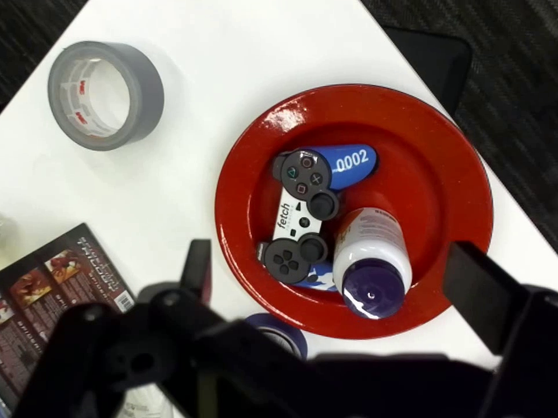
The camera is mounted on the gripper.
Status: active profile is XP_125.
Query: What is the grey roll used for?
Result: Sticking or sealing things
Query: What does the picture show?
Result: A red plate holding a game controller and a bottle sits on a white table, with a roll of tape and a dark printed case nearby.
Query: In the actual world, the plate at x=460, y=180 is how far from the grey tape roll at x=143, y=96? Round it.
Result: approx. 12 in
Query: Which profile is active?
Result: XP_125
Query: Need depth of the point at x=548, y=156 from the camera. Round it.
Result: approx. 45 in
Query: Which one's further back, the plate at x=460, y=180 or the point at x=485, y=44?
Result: the point at x=485, y=44
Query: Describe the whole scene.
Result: A white table stands over a dark floor, seen from above with black gripper parts along the bottom edge. On it is a red plate with a blue, white and black game controller and a white bottle with a purple cap. A grey roll of tape lies at the upper left and a dark printed case at the lower left.
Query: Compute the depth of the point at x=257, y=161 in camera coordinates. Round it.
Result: approx. 17 in
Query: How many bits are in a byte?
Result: Eight
